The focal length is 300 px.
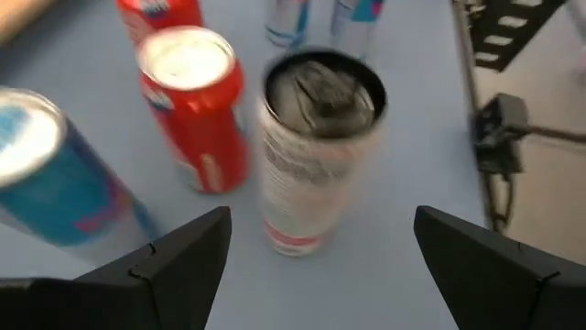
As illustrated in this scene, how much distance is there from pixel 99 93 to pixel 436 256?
35.4 cm

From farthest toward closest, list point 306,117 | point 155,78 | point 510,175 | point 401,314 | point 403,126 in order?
1. point 403,126
2. point 510,175
3. point 401,314
4. point 155,78
5. point 306,117

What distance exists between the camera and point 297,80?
127 millimetres

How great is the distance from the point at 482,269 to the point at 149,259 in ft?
0.262

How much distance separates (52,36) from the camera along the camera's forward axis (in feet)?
1.160

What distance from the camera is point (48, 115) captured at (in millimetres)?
133

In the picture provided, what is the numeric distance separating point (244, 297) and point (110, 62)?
0.304 meters

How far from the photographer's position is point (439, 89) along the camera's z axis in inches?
14.39

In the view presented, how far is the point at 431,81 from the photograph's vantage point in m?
0.372

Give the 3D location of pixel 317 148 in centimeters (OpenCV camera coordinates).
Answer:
(0.8, -0.8, 11.2)

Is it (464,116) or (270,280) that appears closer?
(270,280)

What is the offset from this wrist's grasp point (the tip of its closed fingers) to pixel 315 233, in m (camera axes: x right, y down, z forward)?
(0.002, 0.020, 0.069)

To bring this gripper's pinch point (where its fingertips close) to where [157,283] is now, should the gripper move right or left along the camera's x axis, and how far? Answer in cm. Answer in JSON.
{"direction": "left", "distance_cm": 3.9}

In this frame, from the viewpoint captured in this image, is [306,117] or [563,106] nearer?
[306,117]

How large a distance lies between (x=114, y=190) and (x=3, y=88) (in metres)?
0.256

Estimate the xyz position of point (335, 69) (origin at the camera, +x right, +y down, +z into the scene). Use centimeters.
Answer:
(1.7, -4.3, 12.9)

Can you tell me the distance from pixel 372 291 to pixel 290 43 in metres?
0.299

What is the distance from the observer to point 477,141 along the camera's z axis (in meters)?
0.309

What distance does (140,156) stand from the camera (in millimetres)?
280

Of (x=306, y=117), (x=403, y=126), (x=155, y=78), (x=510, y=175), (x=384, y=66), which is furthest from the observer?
(x=384, y=66)

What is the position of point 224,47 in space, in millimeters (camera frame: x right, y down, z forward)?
(-44, -74, 182)

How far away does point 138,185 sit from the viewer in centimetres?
26.5

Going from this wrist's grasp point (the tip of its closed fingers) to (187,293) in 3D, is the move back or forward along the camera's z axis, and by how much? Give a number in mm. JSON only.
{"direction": "back", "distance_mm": 36}

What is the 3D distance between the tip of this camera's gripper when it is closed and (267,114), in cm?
4.6

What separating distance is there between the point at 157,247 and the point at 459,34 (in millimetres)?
499

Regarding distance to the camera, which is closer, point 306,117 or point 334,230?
point 306,117

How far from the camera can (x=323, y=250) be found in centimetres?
25.0
